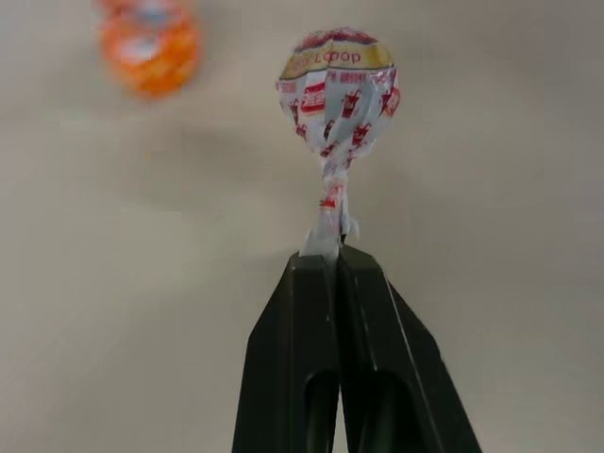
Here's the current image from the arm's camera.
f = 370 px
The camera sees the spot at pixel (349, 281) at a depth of 7.3 centimetres.
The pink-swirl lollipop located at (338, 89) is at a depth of 10.4 centimetres.
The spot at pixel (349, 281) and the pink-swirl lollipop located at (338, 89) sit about 5.9 centimetres from each other.
